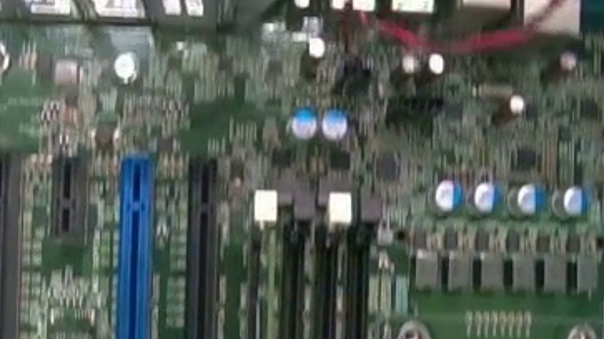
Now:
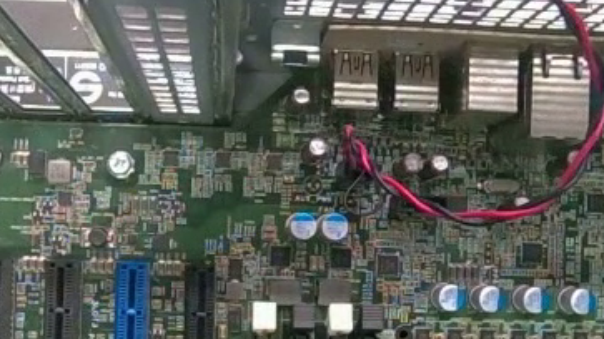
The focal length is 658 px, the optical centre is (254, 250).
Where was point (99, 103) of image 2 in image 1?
[106, 8]
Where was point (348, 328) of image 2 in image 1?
[347, 219]
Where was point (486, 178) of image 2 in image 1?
[481, 84]
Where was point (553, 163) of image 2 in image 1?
[546, 70]
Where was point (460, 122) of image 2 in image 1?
[455, 25]
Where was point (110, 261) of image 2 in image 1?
[115, 163]
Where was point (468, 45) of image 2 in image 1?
out of view
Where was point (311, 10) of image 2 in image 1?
out of view
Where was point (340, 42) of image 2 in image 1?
out of view
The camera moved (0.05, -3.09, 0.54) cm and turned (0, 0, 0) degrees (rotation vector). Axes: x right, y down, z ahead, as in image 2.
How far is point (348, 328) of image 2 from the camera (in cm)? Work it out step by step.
In image 1: (347, 219)
Lens distortion: small
Without the rotation = (347, 219) rotated by (0, 0, 0) degrees = (347, 219)
Parallax in y = 219 - 328 = -109 px
Pixels from centre = 219 - 250 = -31 px
Depth = (focal length * move down - pixels from centre * move ahead) / parallax = (658 * (-3.09) - (-31) * 0.54) / (-109) = (-2033.22 - (-16.74)) / (-109) = -2016.48 / (-109) = 18.5 cm
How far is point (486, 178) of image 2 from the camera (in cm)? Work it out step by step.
In image 1: (481, 84)
Lens distortion: small
Without the rotation = (481, 84) rotated by (0, 0, 0) degrees = (481, 84)
Parallax in y = 84 - 178 = -94 px
Pixels from centre = 84 - 250 = -166 px
Depth = (focal length * move down - pixels from centre * move ahead) / parallax = (658 * (-3.09) - (-166) * 0.54) / (-94) = (-2033.22 - (-89.64)) / (-94) = -1943.58 / (-94) = 20.7 cm
